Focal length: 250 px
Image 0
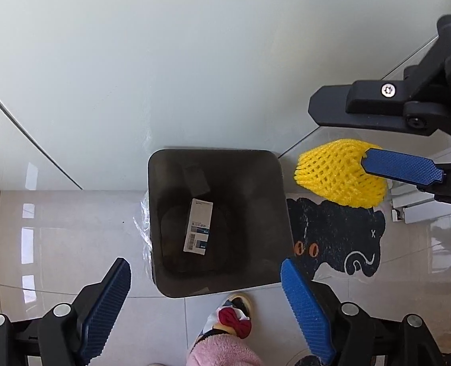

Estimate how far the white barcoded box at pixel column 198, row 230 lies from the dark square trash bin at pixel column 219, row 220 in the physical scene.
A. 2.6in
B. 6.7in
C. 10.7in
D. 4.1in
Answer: A
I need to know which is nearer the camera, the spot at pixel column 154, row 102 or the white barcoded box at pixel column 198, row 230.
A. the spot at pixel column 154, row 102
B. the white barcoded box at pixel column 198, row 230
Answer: A
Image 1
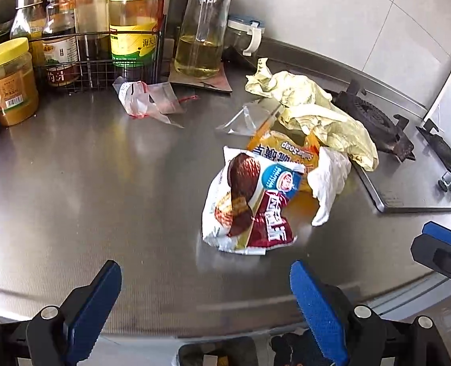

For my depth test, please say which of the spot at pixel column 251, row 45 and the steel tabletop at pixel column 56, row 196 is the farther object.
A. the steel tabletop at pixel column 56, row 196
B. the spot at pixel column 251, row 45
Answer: B
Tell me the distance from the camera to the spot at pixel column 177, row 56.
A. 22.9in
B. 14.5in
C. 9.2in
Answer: B
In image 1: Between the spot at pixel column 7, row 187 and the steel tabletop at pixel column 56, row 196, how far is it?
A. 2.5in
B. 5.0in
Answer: A
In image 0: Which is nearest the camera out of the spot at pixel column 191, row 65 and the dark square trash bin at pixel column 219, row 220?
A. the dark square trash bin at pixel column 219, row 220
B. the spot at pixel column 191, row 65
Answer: B
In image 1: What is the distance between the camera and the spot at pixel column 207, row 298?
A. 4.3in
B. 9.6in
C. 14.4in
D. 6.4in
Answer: D
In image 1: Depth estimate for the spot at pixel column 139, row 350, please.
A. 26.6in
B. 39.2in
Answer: A
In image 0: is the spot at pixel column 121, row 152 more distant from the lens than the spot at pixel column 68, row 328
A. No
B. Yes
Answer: B
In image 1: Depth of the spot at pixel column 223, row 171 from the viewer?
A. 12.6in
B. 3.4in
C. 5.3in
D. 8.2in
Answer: D
